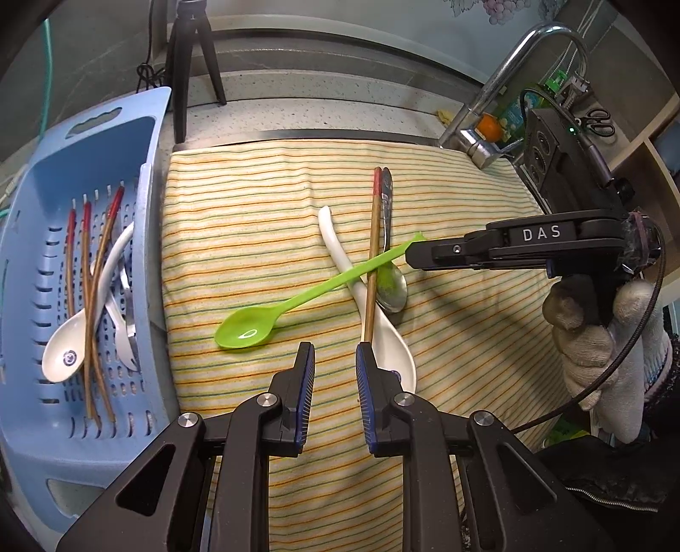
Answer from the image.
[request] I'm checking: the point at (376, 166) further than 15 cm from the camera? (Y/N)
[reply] Y
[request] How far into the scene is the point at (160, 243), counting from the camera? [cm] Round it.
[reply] 17 cm
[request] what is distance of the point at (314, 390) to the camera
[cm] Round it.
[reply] 16 cm
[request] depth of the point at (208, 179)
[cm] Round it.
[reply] 20 cm
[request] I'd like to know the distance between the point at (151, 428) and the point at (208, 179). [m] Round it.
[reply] 0.21 m
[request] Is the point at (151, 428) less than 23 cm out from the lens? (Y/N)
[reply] Y
